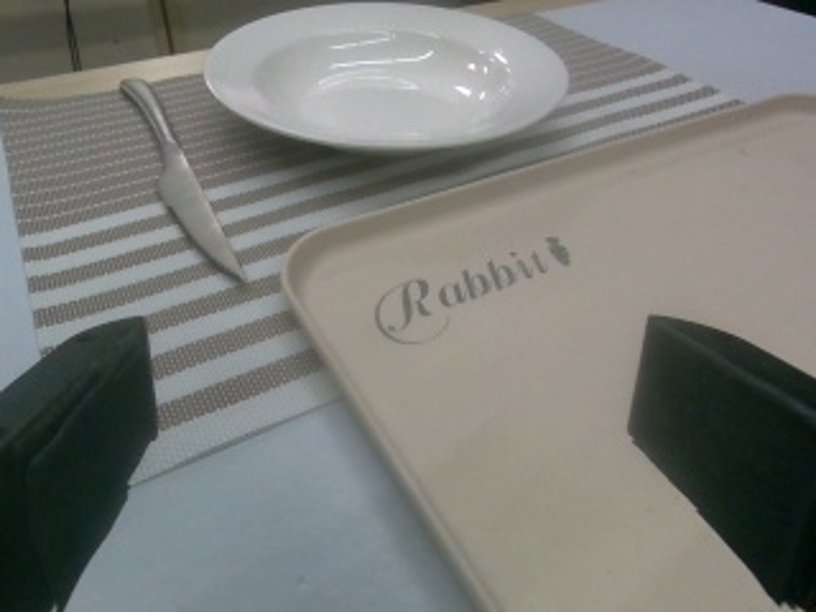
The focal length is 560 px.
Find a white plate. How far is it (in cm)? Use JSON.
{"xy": [386, 77], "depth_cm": 37.7}
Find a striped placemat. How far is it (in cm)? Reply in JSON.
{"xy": [116, 291], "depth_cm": 23.2}
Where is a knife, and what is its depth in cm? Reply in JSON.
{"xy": [184, 192], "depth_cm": 28.4}
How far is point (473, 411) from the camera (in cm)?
19.0
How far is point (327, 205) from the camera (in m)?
0.278
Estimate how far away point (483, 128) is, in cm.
27.8
